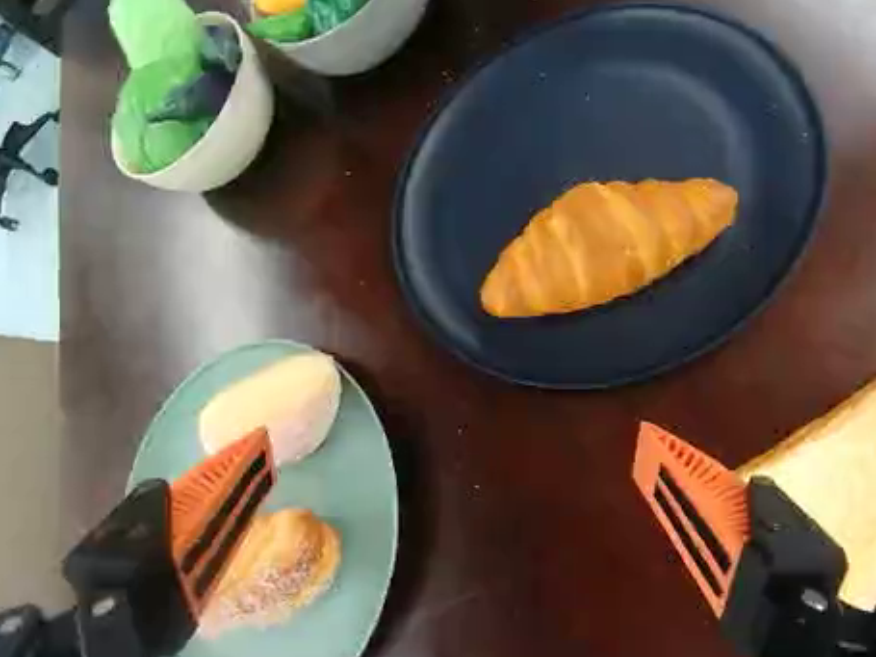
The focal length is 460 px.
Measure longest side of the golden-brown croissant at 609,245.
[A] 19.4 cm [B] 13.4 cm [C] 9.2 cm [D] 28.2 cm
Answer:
B
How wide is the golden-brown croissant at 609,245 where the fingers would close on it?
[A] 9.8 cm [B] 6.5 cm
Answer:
B
